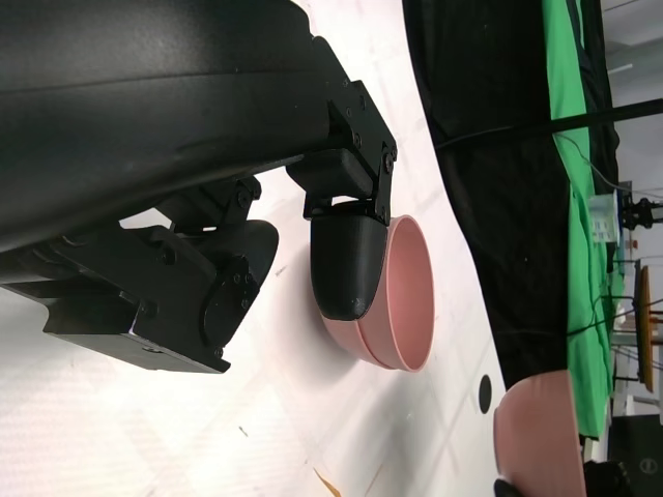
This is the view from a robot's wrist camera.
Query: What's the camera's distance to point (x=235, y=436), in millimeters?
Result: 263 mm
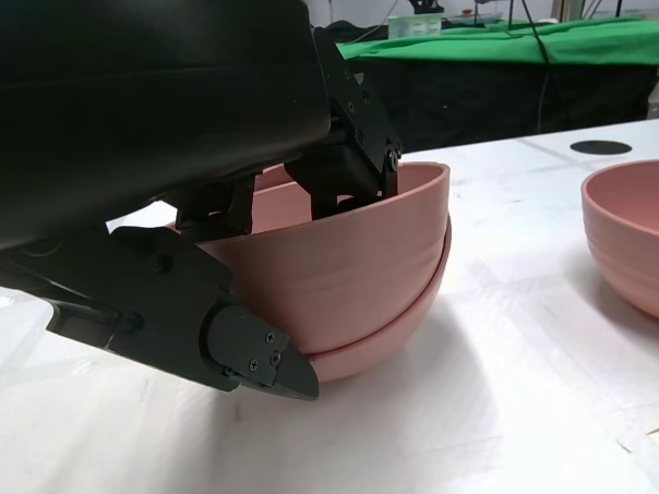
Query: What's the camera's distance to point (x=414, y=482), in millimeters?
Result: 149 mm
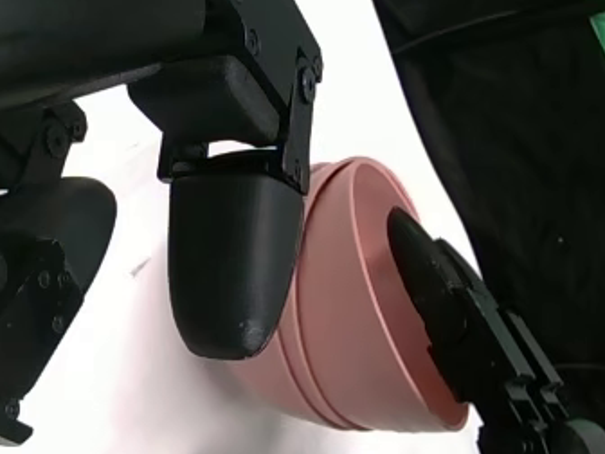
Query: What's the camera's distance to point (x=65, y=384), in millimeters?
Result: 260 mm
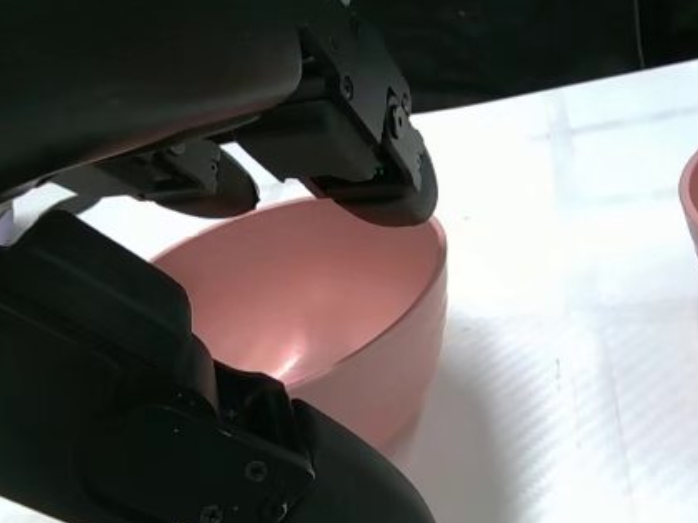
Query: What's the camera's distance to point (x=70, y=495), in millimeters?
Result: 81 mm
